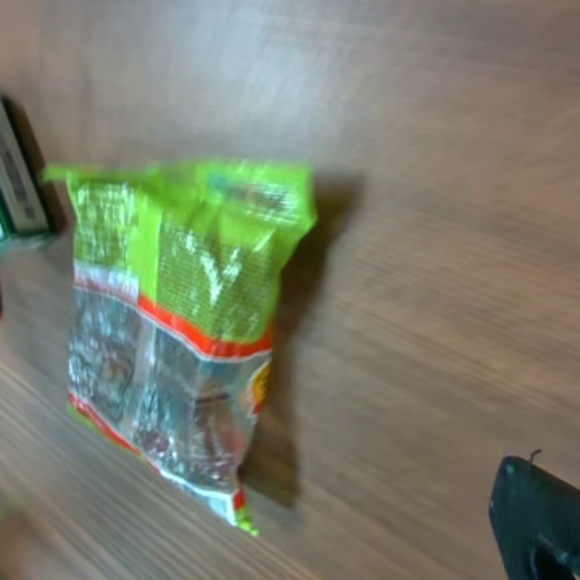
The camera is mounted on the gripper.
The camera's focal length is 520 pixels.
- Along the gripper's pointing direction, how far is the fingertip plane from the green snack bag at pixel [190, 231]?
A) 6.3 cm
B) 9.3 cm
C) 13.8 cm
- C
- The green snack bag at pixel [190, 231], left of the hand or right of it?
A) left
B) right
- A
